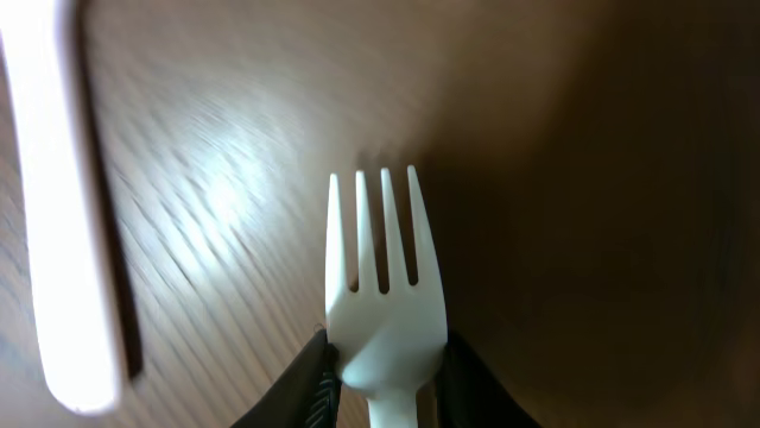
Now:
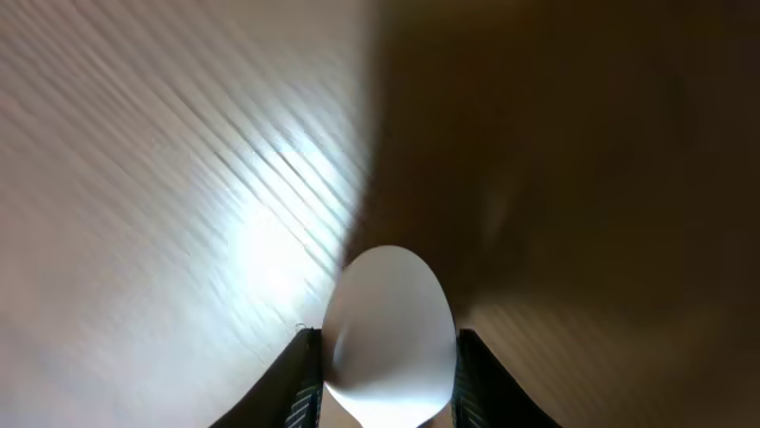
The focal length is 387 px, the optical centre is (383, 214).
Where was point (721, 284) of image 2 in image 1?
[661, 177]
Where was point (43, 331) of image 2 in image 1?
out of view
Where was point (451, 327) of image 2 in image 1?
on the gripper
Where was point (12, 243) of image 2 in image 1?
out of view
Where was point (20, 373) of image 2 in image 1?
out of view
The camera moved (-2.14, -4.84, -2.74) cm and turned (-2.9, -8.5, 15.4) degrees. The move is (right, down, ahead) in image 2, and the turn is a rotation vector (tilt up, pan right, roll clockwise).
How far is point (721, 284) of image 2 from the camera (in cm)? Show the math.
Same point in image 1: (661, 177)
Lens distortion: small
Without the rotation = (661, 177) rotated by (2.9, 8.5, -15.4) degrees = (736, 60)
Parallax in y = 60 - 284 = -224 px
Pixels from centre = 60 - 214 = -154 px
Depth = (focal length · move down - pixels from centre · move ahead) / parallax = (387 · (-4.84) - (-154) · (-2.74)) / (-224) = (-1873.08 - 421.96) / (-224) = -2295.04 / (-224) = 10.2 cm
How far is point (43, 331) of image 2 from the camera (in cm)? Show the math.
Same point in image 1: out of view, so can't triangulate
Depth ≈ 13.0 cm
